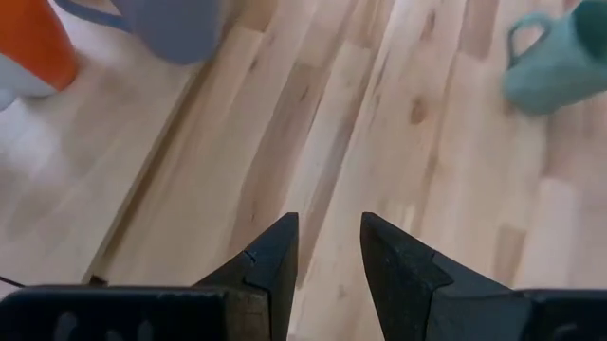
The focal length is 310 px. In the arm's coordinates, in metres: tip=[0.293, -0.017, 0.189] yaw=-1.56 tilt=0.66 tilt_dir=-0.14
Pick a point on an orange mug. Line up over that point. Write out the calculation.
Orange mug: pixel (39, 62)
Spot straight below the gripper: (293, 254)
Offset right in the picture ≈ -0.199 m
Offset up in the picture ≈ 0.132 m
Picture right, in the arm's axes = (cos(yaw), sin(yaw)) = (cos(-1.56), sin(-1.56)) = (0.011, -1.000)
Picture up, in the arm's axes = (-sin(yaw), cos(yaw)) = (1.000, 0.011)
Move = offset right * picture right + offset up * picture up = -0.199 * (0.011, -1.000) + 0.132 * (1.000, 0.011) = (0.130, 0.200) m
Goal = tip + move = (0.293, -0.017) + (0.130, 0.200) = (0.423, 0.183) m
Distance to move = sqrt(0.130^2 + 0.200^2) = 0.239 m
Lined up before the move (within 0.02 m)? 0.239 >= 0.02, so no
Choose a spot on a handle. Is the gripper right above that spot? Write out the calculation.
Handle: pixel (534, 19)
Spot straight below the gripper: (293, 254)
Offset right in the picture ≈ 0.230 m
Offset up in the picture ≈ 0.224 m
Picture right, in the arm's axes = (cos(yaw), sin(yaw)) = (cos(-1.56), sin(-1.56)) = (0.011, -1.000)
Picture up, in the arm's axes = (-sin(yaw), cos(yaw)) = (1.000, 0.011)
Move = offset right * picture right + offset up * picture up = 0.230 * (0.011, -1.000) + 0.224 * (1.000, 0.011) = (0.227, -0.228) m
Goal = tip + move = (0.293, -0.017) + (0.227, -0.228) = (0.520, -0.245) m
Distance to move = sqrt(0.227^2 + (-0.228)^2) = 0.322 m
Lined up (within 0.02 m)? 0.322 >= 0.02, so no
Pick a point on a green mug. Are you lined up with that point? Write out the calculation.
Green mug: pixel (555, 75)
Spot straight below the gripper: (293, 254)
Offset right in the picture ≈ 0.255 m
Offset up in the picture ≈ 0.171 m
Picture right, in the arm's axes = (cos(yaw), sin(yaw)) = (cos(-1.56), sin(-1.56)) = (0.011, -1.000)
Picture up, in the arm's axes = (-sin(yaw), cos(yaw)) = (1.000, 0.011)
Move = offset right * picture right + offset up * picture up = 0.255 * (0.011, -1.000) + 0.171 * (1.000, 0.011) = (0.174, -0.253) m
Goal = tip + move = (0.293, -0.017) + (0.174, -0.253) = (0.467, -0.270) m
Distance to move = sqrt(0.174^2 + (-0.253)^2) = 0.307 m
Lined up (within 0.02 m)? 0.307 >= 0.02, so no
